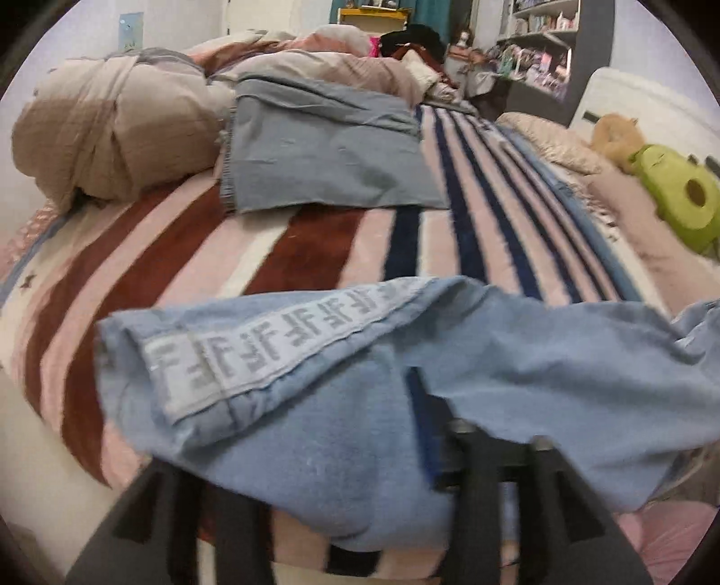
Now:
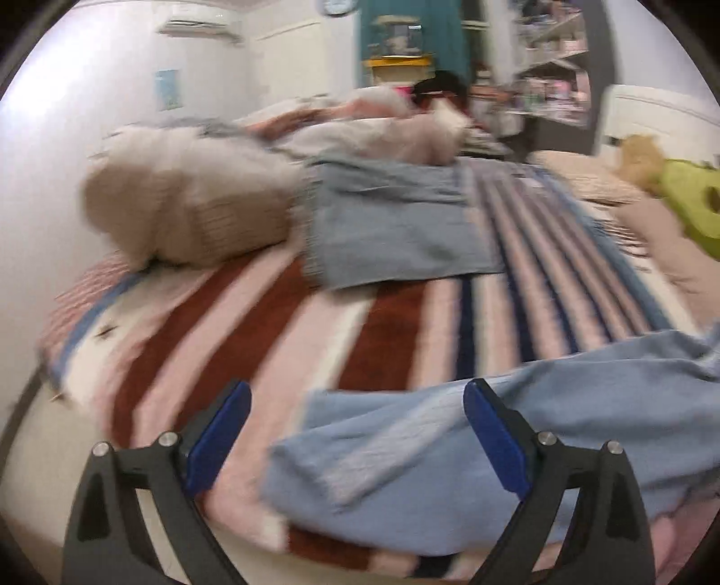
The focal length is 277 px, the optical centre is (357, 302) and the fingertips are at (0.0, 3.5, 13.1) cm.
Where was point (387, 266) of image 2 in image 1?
[310, 188]
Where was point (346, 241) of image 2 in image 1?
[265, 158]
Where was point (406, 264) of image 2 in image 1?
[333, 187]
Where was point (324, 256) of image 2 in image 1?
[236, 174]
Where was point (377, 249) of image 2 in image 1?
[301, 169]
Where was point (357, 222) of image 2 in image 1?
[282, 140]
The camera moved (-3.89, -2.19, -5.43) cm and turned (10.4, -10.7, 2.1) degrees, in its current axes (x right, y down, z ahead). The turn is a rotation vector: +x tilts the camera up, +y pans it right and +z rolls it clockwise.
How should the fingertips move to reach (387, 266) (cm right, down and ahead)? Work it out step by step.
In image 1: (310, 188)
Lens distortion: too large to triangulate
Estimated depth ~ 34.5 cm
Right of the camera = (x - centre x) * depth / focal length = (387 - 357) * 34.5 / 277 = 3.7 cm
Down from the camera = (y - centre y) * depth / focal length = (266 - 302) * 34.5 / 277 = -4.5 cm
Offset = (right, down, depth) - fingertips = (3.7, -4.5, 34.5) - (0.0, 3.5, 13.1) = (3.7, -8.0, 21.4) cm
Would the fingertips close on that exact spot? no
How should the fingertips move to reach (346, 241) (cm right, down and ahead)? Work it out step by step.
In image 1: (265, 158)
Lens distortion: too large to triangulate
Estimated depth ~ 33.9 cm
Right of the camera = (x - centre x) * depth / focal length = (346 - 357) * 33.9 / 277 = -1.3 cm
Down from the camera = (y - centre y) * depth / focal length = (241 - 302) * 33.9 / 277 = -7.5 cm
Offset = (right, down, depth) - fingertips = (-1.3, -7.5, 33.9) - (0.0, 3.5, 13.1) = (-1.3, -11.0, 20.8) cm
Would the fingertips close on that exact spot? no
